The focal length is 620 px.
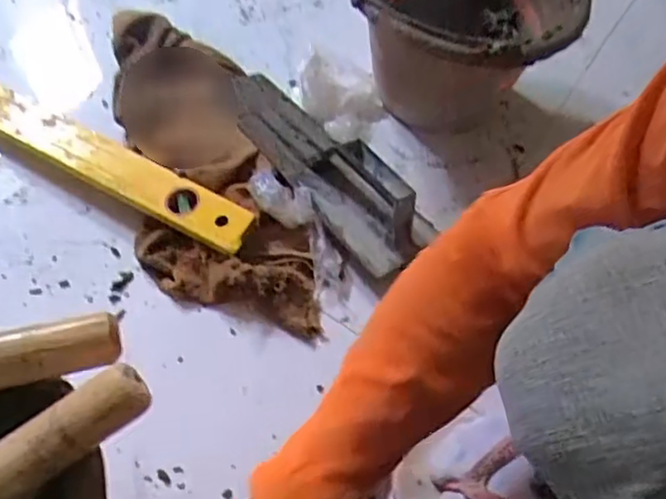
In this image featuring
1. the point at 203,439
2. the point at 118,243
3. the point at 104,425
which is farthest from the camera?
the point at 118,243

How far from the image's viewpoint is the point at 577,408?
0.662ft

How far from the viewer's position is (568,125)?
33.07 inches

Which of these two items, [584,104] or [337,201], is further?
[584,104]

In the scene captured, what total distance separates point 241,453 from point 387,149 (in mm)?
381

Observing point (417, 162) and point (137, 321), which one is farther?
point (417, 162)

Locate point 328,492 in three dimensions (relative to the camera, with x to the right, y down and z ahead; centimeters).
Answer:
(-0.3, 13.5, 34.5)

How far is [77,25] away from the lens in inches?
33.82

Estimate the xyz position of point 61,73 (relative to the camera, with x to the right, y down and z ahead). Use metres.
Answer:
(-0.407, -0.265, 0.936)

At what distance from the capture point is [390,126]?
757mm

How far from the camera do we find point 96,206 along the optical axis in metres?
0.659

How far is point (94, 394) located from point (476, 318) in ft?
0.736

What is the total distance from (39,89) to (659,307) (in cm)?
97.8

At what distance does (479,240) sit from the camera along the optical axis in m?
0.388

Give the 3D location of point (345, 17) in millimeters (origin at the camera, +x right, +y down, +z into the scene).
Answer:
(18, -339, 913)

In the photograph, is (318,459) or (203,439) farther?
(203,439)

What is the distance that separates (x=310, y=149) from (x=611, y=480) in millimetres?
551

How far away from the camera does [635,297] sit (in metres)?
0.198

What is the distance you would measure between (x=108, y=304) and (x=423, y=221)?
1.099 feet

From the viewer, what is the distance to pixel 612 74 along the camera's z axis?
2.838 ft

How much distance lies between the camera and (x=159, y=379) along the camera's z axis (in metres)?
0.565

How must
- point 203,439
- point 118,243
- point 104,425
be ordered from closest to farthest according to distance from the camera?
point 104,425 → point 203,439 → point 118,243

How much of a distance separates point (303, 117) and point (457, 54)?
0.203 metres
